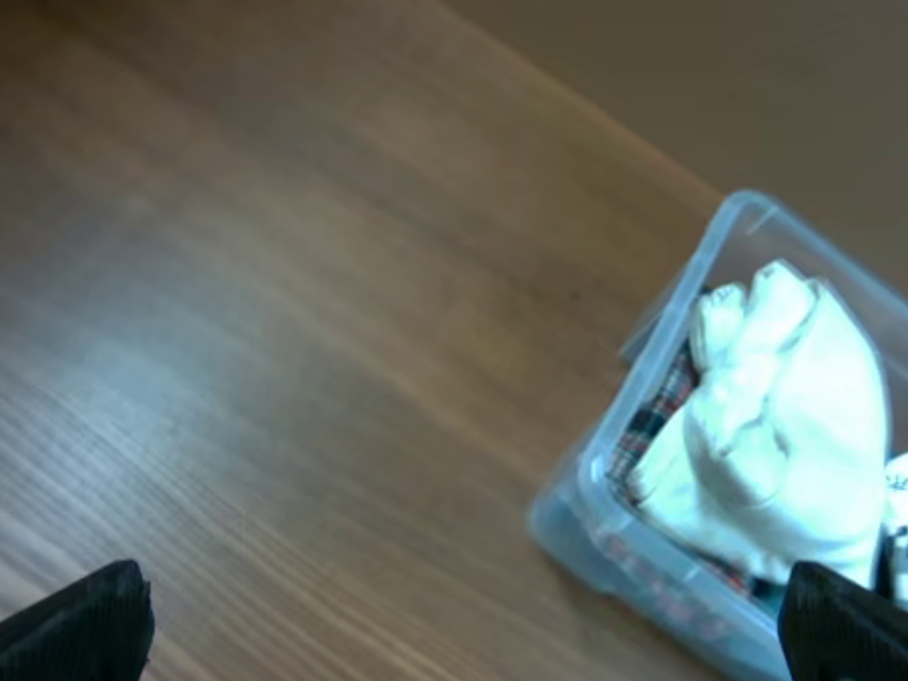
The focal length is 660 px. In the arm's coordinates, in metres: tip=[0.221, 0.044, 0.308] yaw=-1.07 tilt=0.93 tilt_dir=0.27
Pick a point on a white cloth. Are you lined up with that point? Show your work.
White cloth: pixel (758, 479)
Going straight down, the gripper lands at: (306, 648)
Gap right in the picture: about 0.213 m
Gap up in the picture: about 0.082 m
Picture right, in the arm's axes = (cos(yaw), sin(yaw)) = (cos(-1.07), sin(-1.07)) = (0.480, -0.877)
Picture up, in the arm's axes = (-sin(yaw), cos(yaw)) = (0.877, 0.480)
Move = gap right * picture right + gap up * picture up = 0.213 * (0.480, -0.877) + 0.082 * (0.877, 0.480) = (0.174, -0.147) m
Target = tip + move = (0.221, 0.044) + (0.174, -0.147) = (0.395, -0.103) m
Length of the move = sqrt(0.174^2 + (-0.147)^2) = 0.228 m
Lined up (within 0.02 m)? 0.228 >= 0.02, so no
